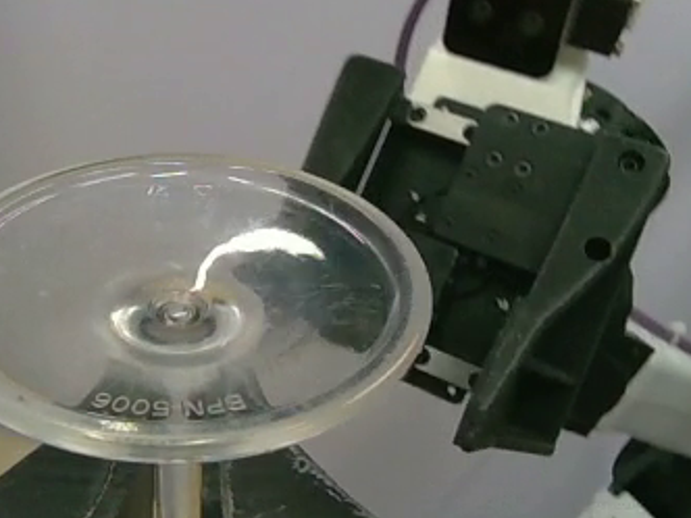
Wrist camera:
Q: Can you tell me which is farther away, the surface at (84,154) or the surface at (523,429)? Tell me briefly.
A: My answer is the surface at (84,154).
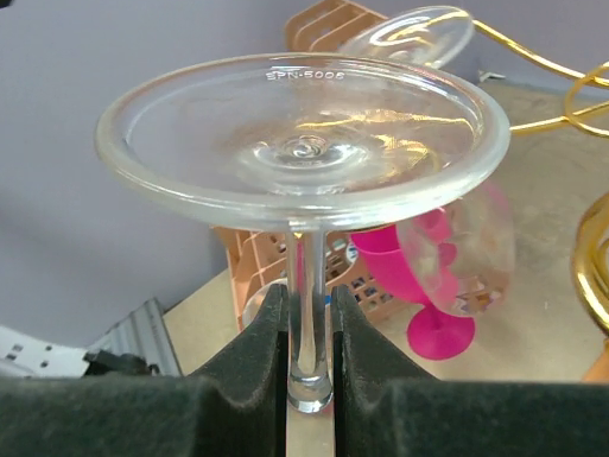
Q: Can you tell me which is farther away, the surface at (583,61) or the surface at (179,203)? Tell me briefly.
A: My answer is the surface at (583,61).
